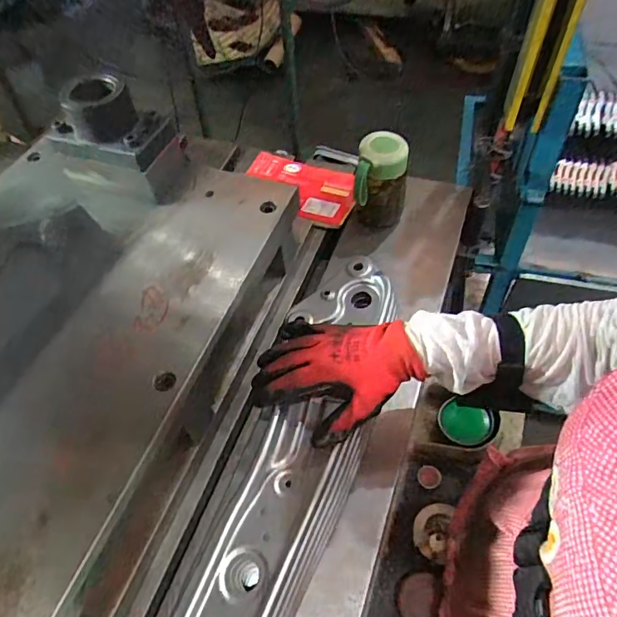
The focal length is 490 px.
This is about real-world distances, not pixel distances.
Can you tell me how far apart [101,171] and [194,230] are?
5.35 inches

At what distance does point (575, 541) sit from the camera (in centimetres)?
25.6

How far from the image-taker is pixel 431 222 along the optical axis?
739 mm

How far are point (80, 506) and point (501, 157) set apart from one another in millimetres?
791

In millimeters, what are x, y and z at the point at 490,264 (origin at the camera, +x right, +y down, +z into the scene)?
(393, -96, 1048)

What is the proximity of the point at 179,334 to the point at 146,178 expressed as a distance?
21.2 centimetres

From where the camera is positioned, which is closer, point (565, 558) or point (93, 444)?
point (565, 558)

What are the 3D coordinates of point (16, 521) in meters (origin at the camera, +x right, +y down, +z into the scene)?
(-0.232, 0.169, 0.384)

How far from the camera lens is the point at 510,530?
394 millimetres

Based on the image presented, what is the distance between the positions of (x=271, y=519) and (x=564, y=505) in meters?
0.251

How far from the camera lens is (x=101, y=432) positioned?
436mm

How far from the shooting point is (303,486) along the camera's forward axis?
44.6 cm

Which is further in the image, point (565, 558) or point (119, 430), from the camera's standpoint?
point (119, 430)

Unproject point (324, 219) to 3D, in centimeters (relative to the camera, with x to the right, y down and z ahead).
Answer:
(2.5, -14.0, 75.8)

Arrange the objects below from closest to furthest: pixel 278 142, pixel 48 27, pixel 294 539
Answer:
pixel 294 539 → pixel 48 27 → pixel 278 142

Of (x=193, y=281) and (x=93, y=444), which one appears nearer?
(x=93, y=444)

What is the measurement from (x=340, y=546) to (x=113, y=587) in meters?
0.215

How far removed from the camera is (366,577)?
0.462m

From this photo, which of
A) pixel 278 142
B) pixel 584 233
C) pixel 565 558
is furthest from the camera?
pixel 584 233

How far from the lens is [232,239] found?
1.810 feet

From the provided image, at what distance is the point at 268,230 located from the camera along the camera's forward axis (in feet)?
1.868

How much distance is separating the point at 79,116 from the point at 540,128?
0.665 metres

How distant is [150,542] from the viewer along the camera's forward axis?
0.479m
